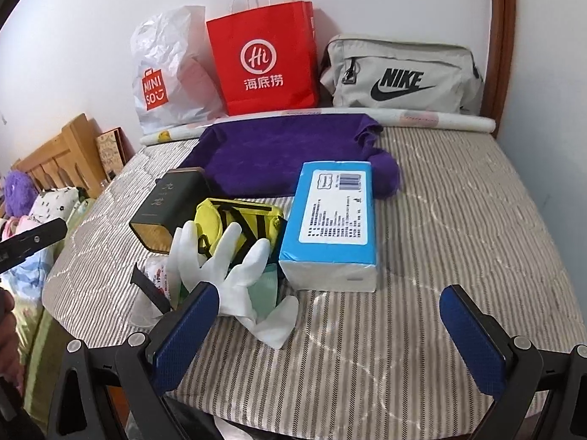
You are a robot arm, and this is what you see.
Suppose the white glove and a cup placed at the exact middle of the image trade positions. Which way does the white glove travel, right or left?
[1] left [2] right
2
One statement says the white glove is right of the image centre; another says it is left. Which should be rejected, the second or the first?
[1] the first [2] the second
1
